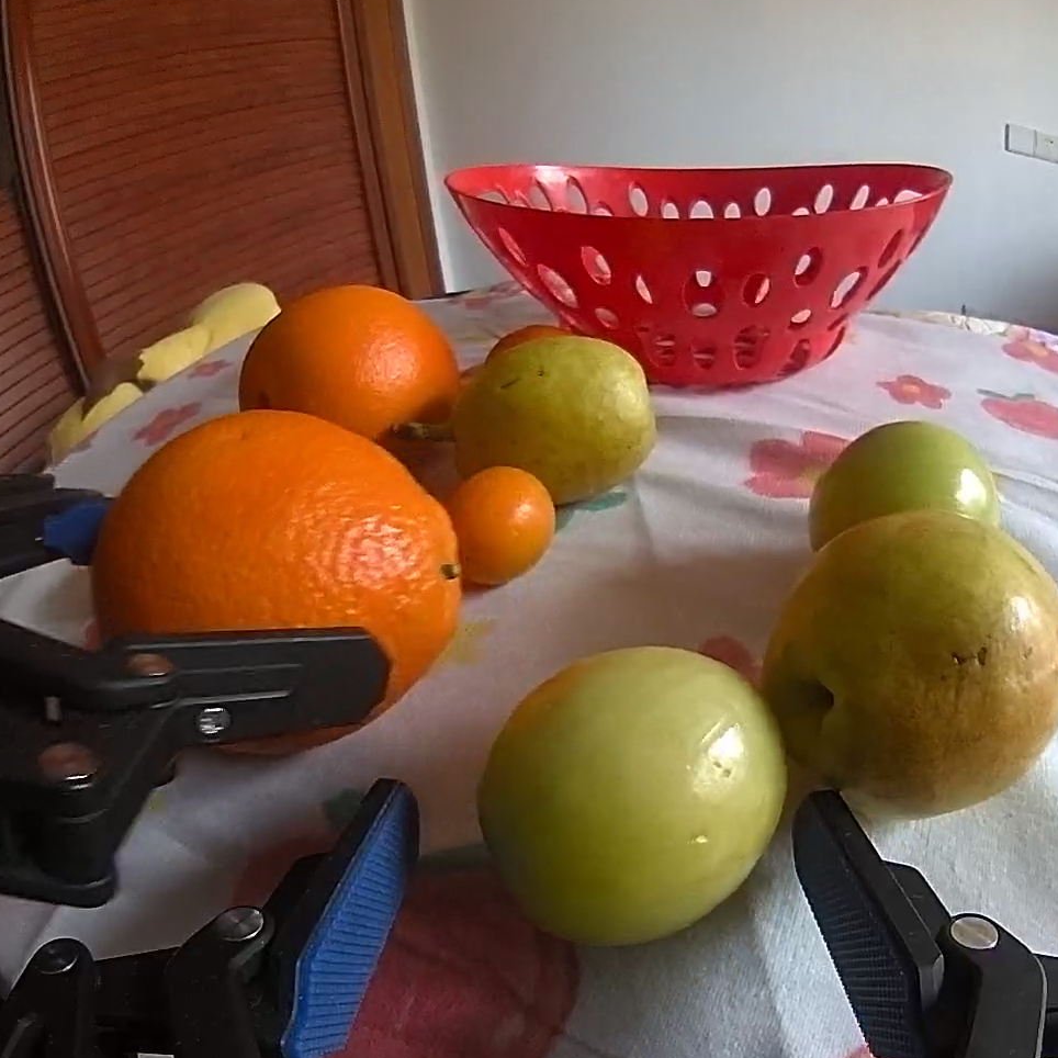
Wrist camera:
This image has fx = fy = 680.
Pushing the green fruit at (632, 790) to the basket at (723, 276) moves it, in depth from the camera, farther
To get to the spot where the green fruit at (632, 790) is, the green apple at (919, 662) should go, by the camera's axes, 4.3 cm to the left, 1.6 cm down and 0.6 cm back.
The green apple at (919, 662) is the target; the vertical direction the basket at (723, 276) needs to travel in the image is down.
